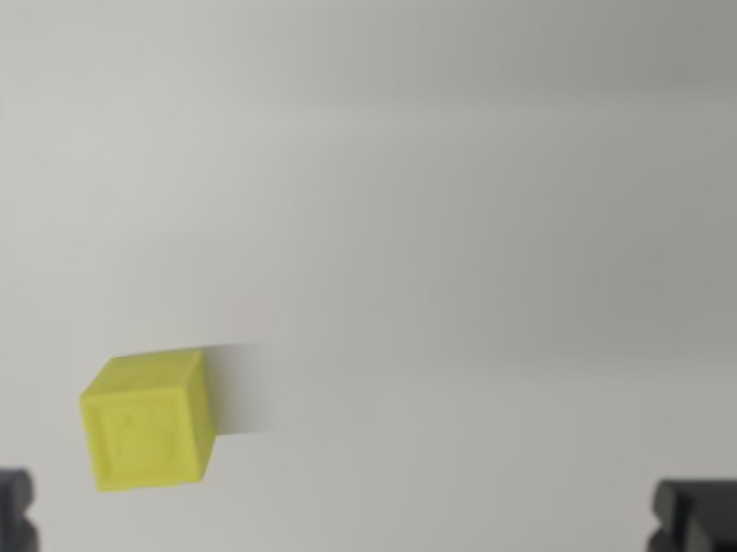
How far away does the small bright yellow cube at (150, 418) sit from the point where this was shot? Round it.
=> 0.40m
Distance from the pale grey table at (462, 146) to the small bright yellow cube at (150, 418)? Round it.
=> 0.22m
For this image, determine the depth of the spot at (155, 113). Round it.
=> 0.41m
